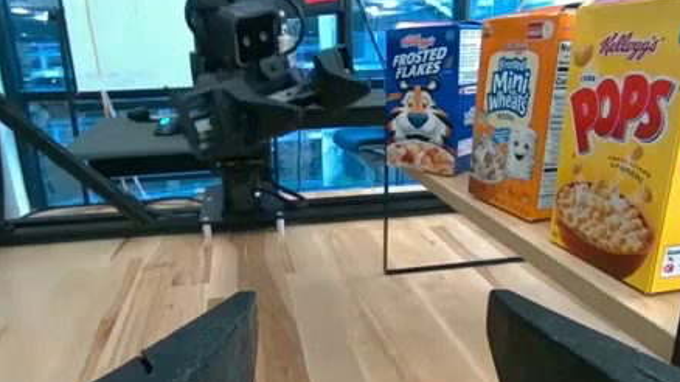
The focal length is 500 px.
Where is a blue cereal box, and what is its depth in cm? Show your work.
Position in the image: (433, 50)
Opposite edges: (429, 171), (434, 23)
Size in the image = √((434 - 429)² + (171 - 23)²) = 148 px
Physical size ≈ 12.4 cm
Depth = focal length · physical size / size in the image = 500 · 12.4 / 148 = 41.9 cm
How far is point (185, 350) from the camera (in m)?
0.08
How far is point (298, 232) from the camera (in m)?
0.74
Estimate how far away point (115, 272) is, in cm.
61.6
